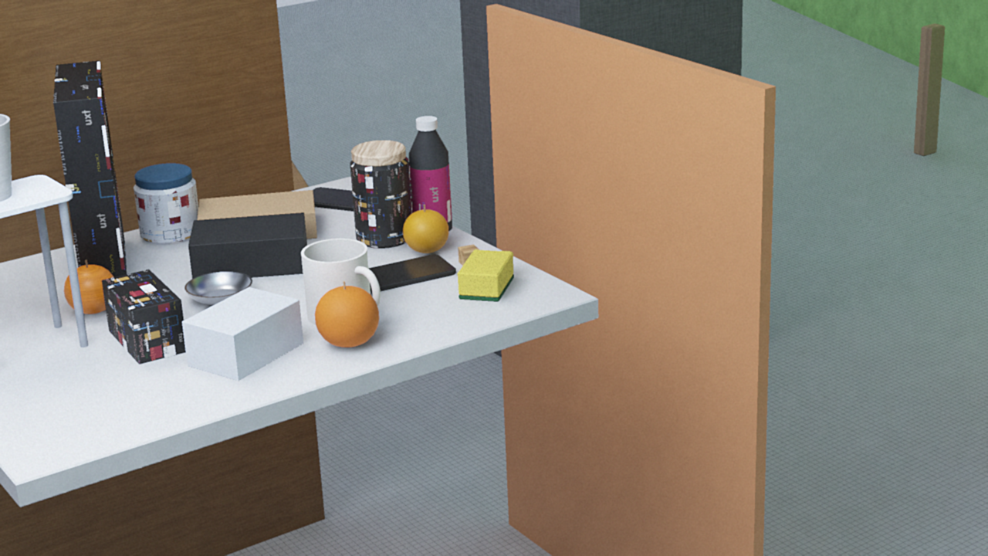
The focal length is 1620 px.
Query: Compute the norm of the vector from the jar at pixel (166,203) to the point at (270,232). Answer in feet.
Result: 0.6 feet
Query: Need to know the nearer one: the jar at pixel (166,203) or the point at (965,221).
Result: The jar at pixel (166,203)
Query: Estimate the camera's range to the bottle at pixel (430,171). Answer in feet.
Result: 7.6 feet
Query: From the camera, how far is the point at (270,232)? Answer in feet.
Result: 7.3 feet
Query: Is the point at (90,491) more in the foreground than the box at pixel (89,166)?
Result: Nope
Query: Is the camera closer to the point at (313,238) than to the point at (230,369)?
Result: Nope
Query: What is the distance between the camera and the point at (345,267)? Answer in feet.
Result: 6.7 feet
